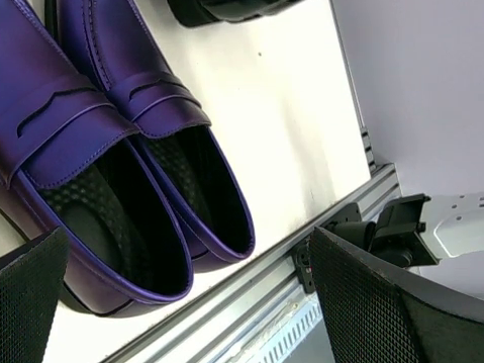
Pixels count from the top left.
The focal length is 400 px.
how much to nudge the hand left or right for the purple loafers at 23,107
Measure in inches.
Left by 3.9 inches.
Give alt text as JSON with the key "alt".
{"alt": "A pair of shiny purple loafers on a white surface, with dark gripper fingers at the edges of the view"}
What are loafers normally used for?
They are worn on the feet as slip-on shoes.
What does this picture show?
A pair of purple loafers sits on a white surface beside a metal rail, with dark textured gripper fingers at the bottom corners.
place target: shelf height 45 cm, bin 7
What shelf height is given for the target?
45 cm
